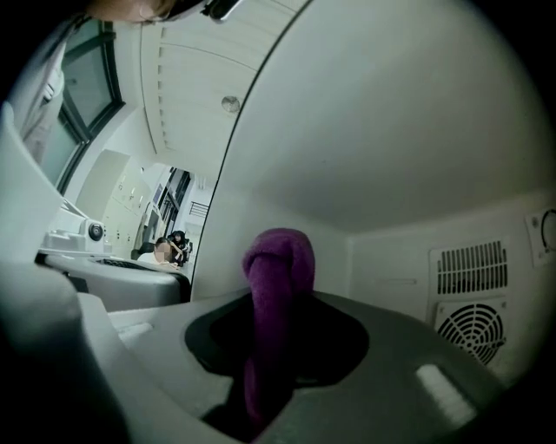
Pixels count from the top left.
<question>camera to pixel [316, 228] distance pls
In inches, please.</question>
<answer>6.3</answer>
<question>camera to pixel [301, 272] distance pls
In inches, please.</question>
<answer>3.6</answer>
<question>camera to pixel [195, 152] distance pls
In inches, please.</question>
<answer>79.8</answer>
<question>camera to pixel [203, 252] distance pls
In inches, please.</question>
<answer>4.0</answer>
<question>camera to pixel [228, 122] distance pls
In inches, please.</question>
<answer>59.4</answer>
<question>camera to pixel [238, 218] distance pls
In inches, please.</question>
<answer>4.7</answer>
